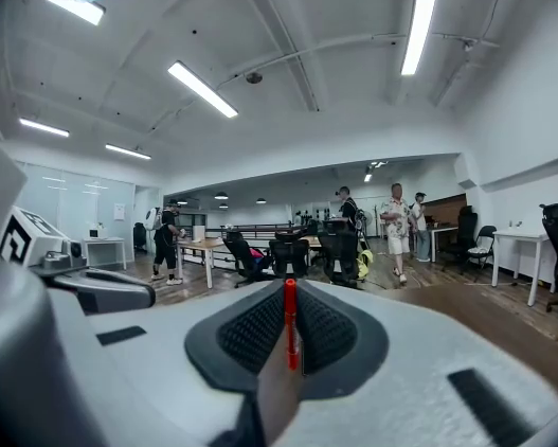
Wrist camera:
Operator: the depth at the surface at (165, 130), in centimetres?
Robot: 356.3 cm
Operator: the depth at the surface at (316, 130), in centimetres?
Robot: 285.4 cm
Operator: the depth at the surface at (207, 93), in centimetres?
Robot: 165.4 cm
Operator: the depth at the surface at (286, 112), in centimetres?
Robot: 307.2 cm
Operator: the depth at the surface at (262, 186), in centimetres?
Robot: 502.7 cm
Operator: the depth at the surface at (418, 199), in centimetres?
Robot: 282.5 cm
